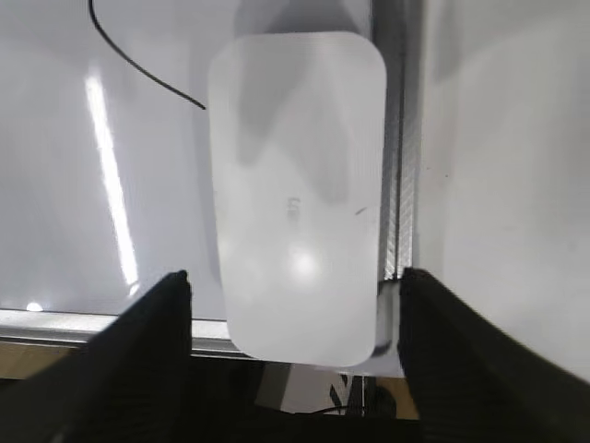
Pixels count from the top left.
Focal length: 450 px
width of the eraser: 6.3 cm
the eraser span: 13.4 cm
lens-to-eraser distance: 16.8 cm
